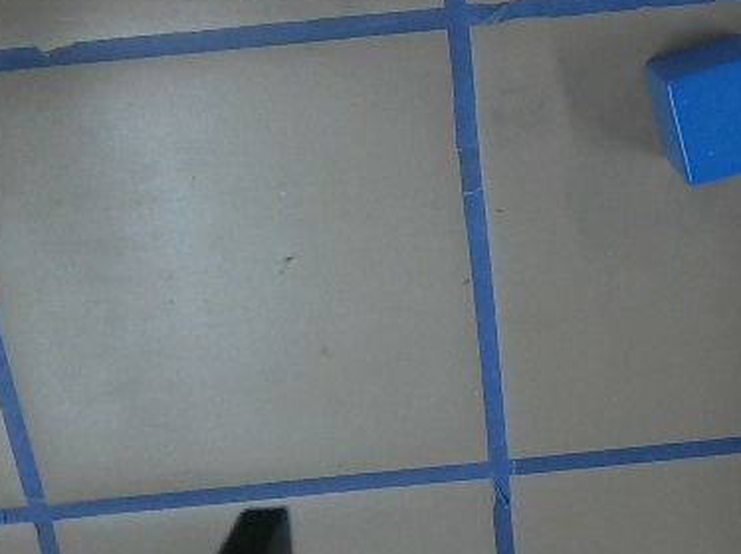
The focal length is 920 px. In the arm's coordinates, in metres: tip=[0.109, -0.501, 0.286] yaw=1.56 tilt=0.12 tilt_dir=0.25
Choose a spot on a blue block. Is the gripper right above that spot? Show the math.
Blue block: pixel (720, 93)
Going straight down, the gripper lands at: (504, 177)
Offset right in the image: about 0.089 m
Offset up in the image: about 0.044 m
Image right, in the arm's axes = (cos(yaw), sin(yaw)) = (cos(1.56), sin(1.56)) = (0.011, 1.000)
Image up, in the arm's axes = (-sin(yaw), cos(yaw)) = (-1.000, 0.011)
Move = offset right * image right + offset up * image up = 0.089 * (0.011, 1.000) + 0.044 * (-1.000, 0.011) = (-0.043, 0.089) m
New position = tip + move = (0.109, -0.501) + (-0.043, 0.089) = (0.066, -0.412) m
Length of the move = sqrt((-0.043)^2 + 0.089^2) = 0.099 m
Lined up (within 0.02 m)? 0.099 >= 0.02, so no
